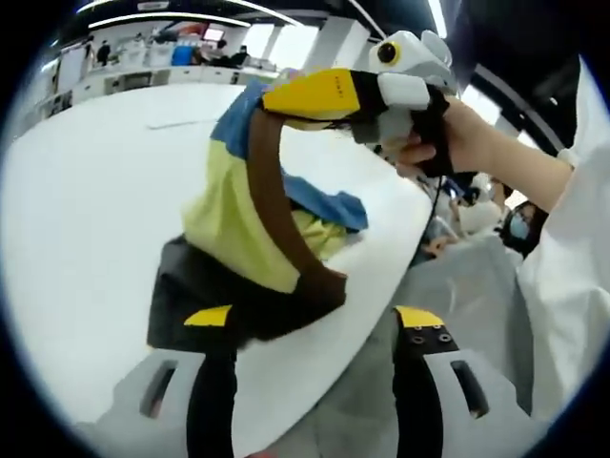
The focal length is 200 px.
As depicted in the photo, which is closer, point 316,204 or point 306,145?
point 316,204

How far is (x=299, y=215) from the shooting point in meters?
0.24

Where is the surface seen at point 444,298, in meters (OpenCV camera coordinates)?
(0.189, 0.106, 0.232)

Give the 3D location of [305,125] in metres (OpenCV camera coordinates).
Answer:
(-0.005, -0.061, 0.114)

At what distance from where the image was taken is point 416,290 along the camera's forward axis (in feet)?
0.93

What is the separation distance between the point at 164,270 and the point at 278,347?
0.12 metres

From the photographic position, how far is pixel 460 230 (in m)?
1.21

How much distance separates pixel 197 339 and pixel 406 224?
1.464 ft

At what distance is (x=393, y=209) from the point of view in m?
0.45

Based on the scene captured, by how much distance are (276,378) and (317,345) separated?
0.177 ft

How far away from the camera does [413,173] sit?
17.4 cm

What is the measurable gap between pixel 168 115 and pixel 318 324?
60.2cm

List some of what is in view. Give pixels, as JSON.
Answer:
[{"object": "white bench", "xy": [86, 191]}]

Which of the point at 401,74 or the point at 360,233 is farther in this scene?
the point at 360,233

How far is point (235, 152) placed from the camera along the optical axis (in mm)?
96

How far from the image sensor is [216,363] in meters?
0.06

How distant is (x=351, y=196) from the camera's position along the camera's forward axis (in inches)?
13.20

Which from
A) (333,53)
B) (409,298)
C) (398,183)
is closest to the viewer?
(409,298)
